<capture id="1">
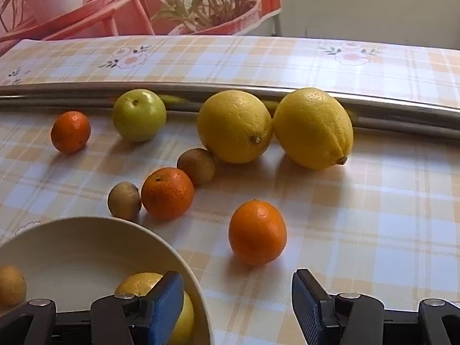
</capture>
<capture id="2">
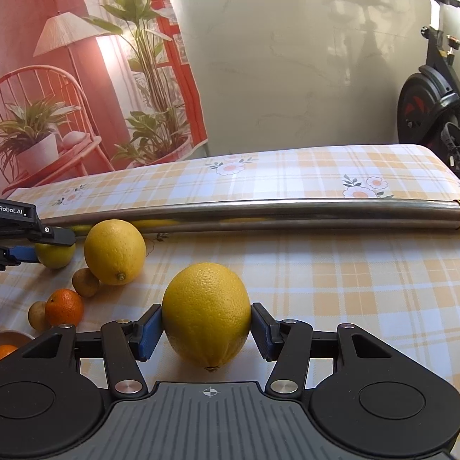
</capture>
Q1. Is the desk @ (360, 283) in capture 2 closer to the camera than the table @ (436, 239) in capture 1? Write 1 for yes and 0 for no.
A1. 1

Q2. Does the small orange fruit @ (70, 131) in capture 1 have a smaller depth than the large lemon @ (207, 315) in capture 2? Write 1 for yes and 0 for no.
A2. 0

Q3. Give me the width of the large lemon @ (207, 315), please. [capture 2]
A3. ~0.042 metres

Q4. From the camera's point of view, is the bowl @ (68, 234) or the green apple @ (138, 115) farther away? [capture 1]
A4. The green apple

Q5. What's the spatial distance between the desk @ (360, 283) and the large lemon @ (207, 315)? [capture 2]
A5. ~0.135 metres

